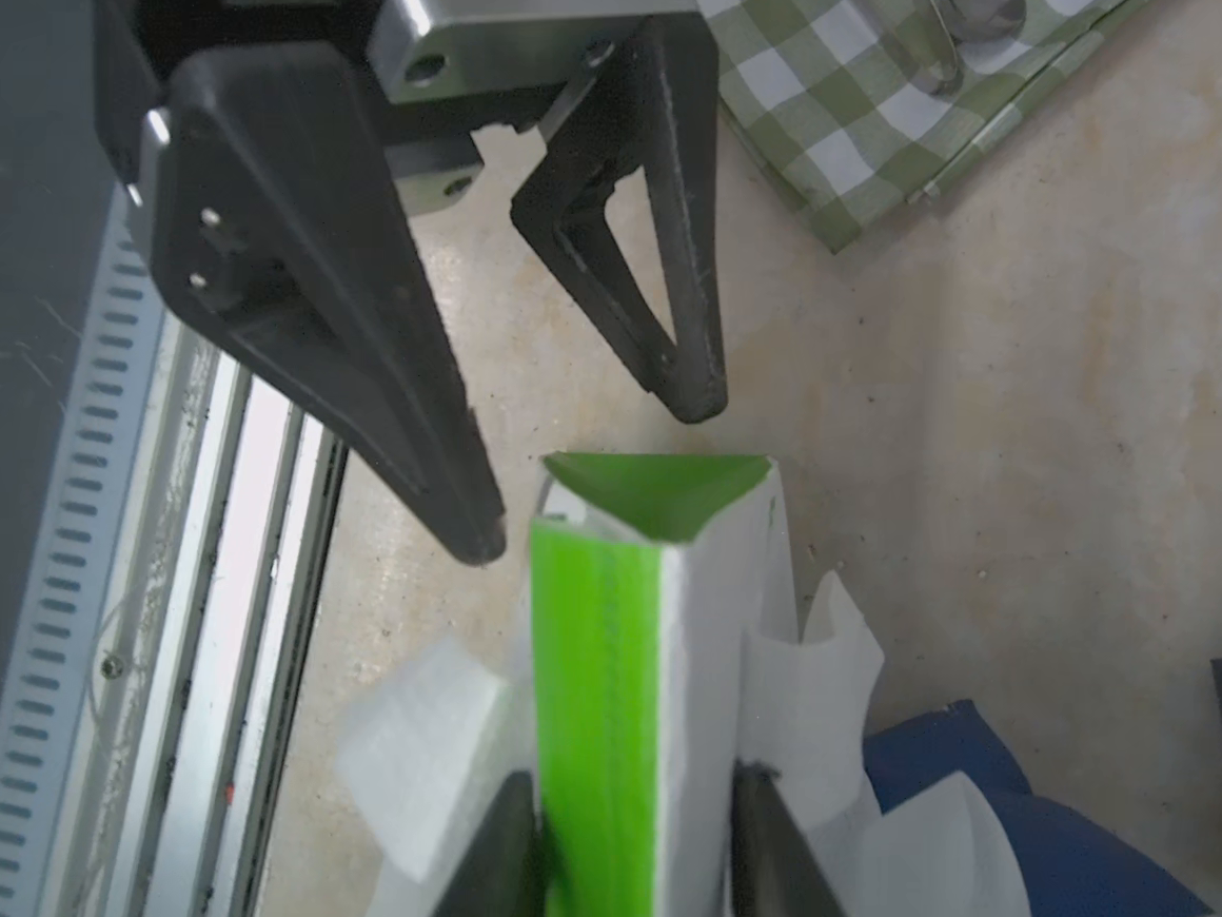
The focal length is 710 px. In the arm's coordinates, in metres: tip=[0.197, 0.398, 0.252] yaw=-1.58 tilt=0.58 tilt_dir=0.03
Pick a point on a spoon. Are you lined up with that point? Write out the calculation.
Spoon: pixel (980, 4)
Spot straight below the gripper: (644, 786)
Gap right in the image ≈ 0.146 m
Gap up in the image ≈ 0.234 m
Image right, in the arm's axes = (cos(yaw), sin(yaw)) = (cos(-1.58), sin(-1.58)) = (-0.009, -1.000)
Image up, in the arm's axes = (-sin(yaw), cos(yaw)) = (1.000, -0.009)
Move = gap right × image right + gap up × image up = 0.146 × (-0.009, -1.000) + 0.234 × (1.000, -0.009) = (0.233, -0.148) m
Target = tip + move = (0.197, 0.398) + (0.233, -0.148) = (0.430, 0.250) m
Distance to move = √(0.233² + (-0.148)²) = 0.276 m
Lined up (within 0.02 m)? 0.276 ≥ 0.02, so no
